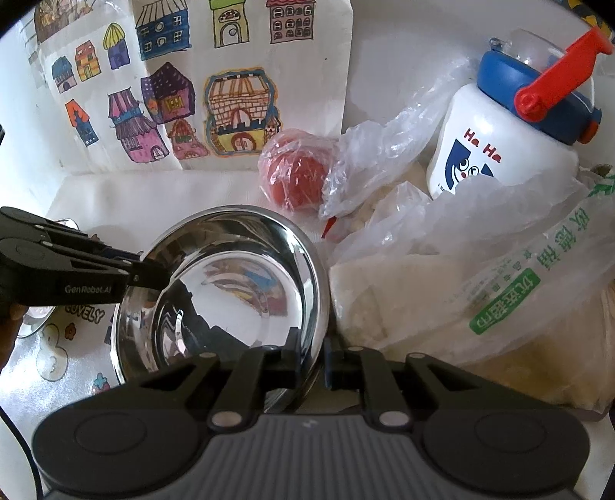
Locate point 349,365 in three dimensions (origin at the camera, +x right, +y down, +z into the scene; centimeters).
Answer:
(1.3, 3.4, 9.3)

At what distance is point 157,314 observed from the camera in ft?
0.62

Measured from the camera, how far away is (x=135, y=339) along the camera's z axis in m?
0.17

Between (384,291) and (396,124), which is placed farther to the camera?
(396,124)

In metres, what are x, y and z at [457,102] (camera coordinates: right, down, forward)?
(0.105, -0.117, 0.158)

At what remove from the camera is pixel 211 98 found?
235 mm

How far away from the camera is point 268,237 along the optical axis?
0.611ft

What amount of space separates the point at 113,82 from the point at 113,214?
0.534 ft

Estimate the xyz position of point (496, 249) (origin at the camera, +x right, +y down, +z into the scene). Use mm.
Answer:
(82, -8, 106)

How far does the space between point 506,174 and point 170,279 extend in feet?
0.81

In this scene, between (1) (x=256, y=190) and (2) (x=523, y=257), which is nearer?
(2) (x=523, y=257)

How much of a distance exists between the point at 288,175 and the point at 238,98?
10.9cm

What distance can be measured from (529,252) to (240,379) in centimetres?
11.9

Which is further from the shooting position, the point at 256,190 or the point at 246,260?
the point at 256,190

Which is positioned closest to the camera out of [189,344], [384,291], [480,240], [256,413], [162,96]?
[256,413]

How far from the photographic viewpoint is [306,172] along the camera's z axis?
212mm

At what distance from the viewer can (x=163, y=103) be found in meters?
0.24

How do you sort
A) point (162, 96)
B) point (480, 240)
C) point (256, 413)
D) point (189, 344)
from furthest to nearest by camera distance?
point (162, 96) → point (189, 344) → point (480, 240) → point (256, 413)

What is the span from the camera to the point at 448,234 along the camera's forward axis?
0.434 ft

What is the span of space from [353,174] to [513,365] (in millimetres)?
178

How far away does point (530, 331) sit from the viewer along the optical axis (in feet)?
0.31

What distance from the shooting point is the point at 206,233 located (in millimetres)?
200

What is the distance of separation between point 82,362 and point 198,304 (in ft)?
0.50
